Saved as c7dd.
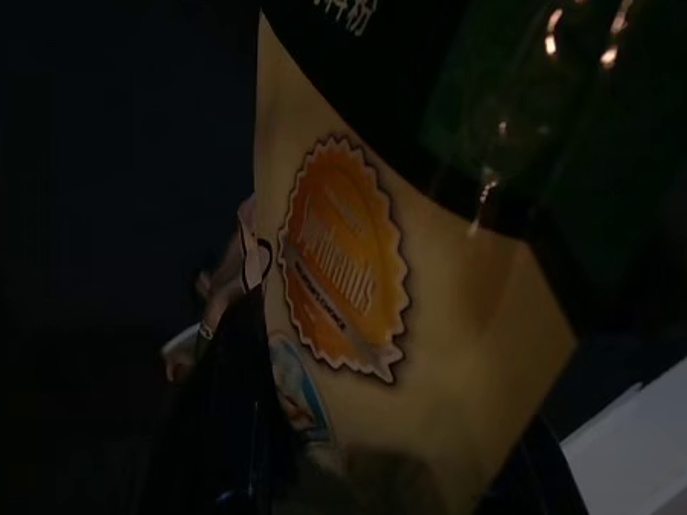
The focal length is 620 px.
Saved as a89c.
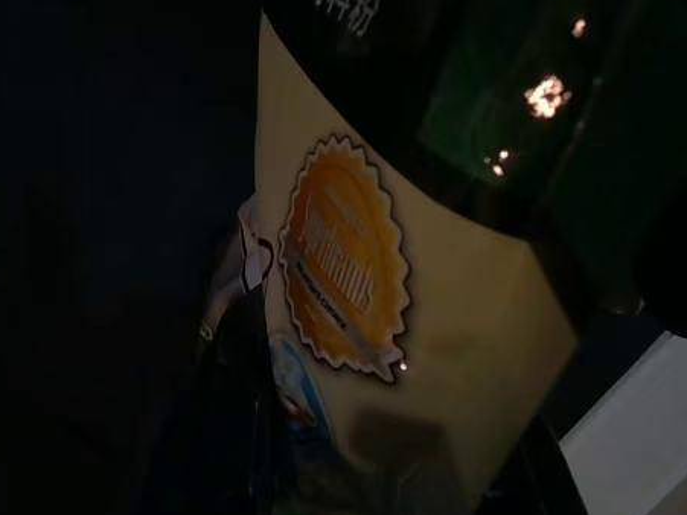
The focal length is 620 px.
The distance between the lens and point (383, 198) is 0.060 metres.
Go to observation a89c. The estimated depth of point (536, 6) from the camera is 0.053 metres.
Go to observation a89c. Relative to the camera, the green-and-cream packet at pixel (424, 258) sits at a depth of 0.059 metres.
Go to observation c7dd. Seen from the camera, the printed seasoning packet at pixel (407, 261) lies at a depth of 0.059 metres.
